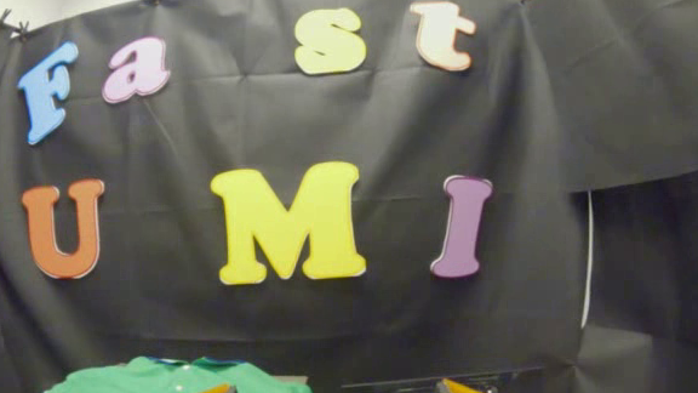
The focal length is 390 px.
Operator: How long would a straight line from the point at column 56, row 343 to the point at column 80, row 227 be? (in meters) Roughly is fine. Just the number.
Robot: 0.45
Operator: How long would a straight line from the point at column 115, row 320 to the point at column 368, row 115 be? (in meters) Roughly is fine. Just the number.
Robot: 0.97
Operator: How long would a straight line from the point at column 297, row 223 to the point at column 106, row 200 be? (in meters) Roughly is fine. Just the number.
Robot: 0.56
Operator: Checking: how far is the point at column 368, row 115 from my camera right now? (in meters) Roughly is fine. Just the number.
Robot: 1.01
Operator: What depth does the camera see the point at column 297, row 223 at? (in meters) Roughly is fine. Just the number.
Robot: 0.97
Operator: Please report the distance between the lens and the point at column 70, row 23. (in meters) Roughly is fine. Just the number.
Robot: 0.98
